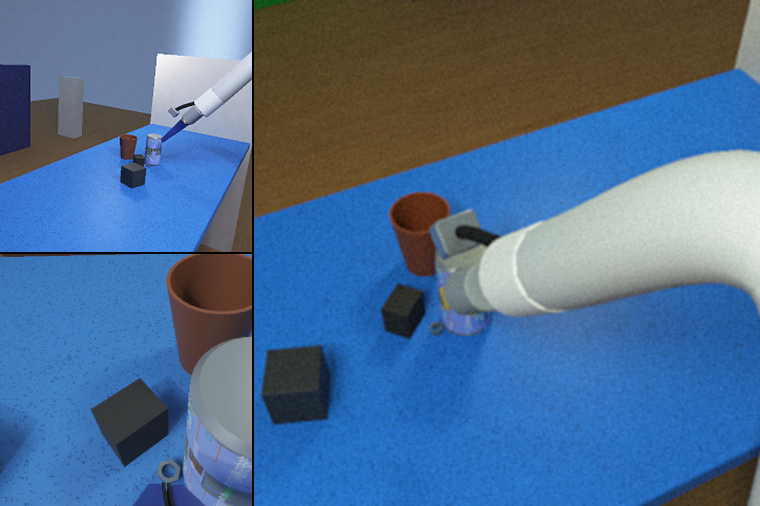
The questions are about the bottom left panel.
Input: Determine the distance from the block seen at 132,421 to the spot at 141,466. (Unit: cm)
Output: 4.8 cm
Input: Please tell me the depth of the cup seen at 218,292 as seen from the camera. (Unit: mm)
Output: 256 mm
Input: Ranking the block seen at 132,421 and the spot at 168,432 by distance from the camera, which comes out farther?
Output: the spot at 168,432
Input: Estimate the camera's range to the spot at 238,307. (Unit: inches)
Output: 9.9 in
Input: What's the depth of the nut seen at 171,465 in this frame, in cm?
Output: 22.4 cm
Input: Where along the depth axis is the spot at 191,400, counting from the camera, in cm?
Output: 12.6 cm
